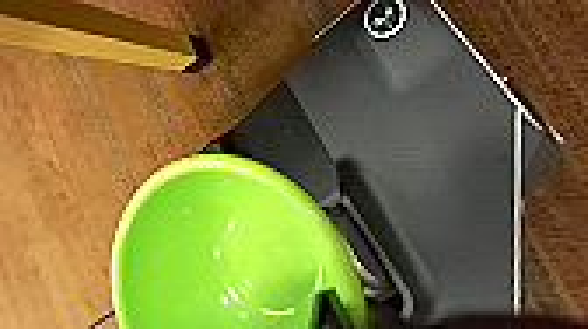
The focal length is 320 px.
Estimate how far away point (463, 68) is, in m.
0.372
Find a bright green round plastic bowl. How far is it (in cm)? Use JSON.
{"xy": [229, 253], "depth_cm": 16.5}
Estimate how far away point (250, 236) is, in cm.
16.0
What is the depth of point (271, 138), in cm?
56.9
